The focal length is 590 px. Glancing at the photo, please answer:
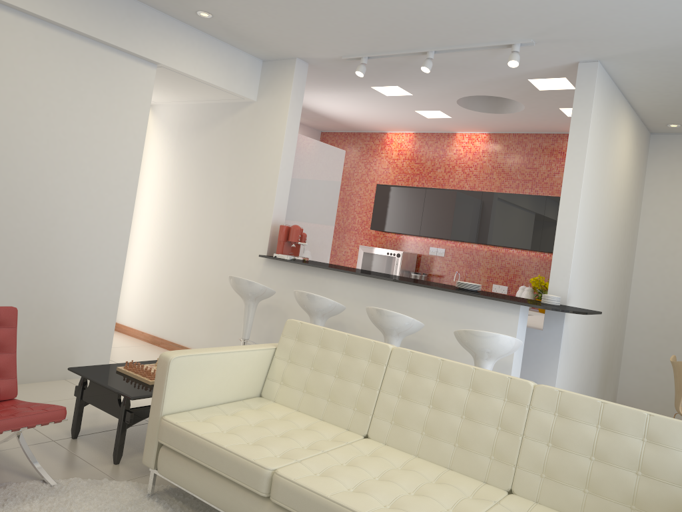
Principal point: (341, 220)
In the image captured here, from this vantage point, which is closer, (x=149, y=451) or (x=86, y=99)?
(x=149, y=451)

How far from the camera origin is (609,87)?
5064 mm

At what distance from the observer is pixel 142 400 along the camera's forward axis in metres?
4.60

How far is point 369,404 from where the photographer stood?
10.4 ft

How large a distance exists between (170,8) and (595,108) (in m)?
3.64

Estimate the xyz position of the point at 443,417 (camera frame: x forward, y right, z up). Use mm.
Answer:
(2918, 509, -972)

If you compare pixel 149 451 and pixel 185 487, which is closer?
pixel 185 487

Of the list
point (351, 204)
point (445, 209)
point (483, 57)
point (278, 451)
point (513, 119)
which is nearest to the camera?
point (278, 451)

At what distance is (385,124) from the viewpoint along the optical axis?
836cm

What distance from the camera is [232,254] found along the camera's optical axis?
6068 millimetres

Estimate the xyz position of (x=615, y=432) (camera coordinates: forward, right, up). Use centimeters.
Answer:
(251, 117, -90)

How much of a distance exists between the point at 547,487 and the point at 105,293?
3.87m

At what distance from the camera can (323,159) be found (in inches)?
260

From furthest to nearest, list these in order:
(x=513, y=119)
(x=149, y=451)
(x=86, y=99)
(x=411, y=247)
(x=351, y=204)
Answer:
(x=351, y=204) > (x=411, y=247) > (x=513, y=119) > (x=86, y=99) > (x=149, y=451)

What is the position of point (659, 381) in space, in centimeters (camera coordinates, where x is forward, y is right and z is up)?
(639, 345, -174)

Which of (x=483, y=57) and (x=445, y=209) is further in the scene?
(x=445, y=209)

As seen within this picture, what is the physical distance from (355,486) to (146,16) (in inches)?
165

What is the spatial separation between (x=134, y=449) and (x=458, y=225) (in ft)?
16.6

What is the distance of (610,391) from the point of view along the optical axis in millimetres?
6302

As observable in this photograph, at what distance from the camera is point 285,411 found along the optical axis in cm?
336

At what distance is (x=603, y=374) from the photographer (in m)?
5.94

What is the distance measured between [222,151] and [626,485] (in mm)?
4981

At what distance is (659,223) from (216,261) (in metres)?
4.89
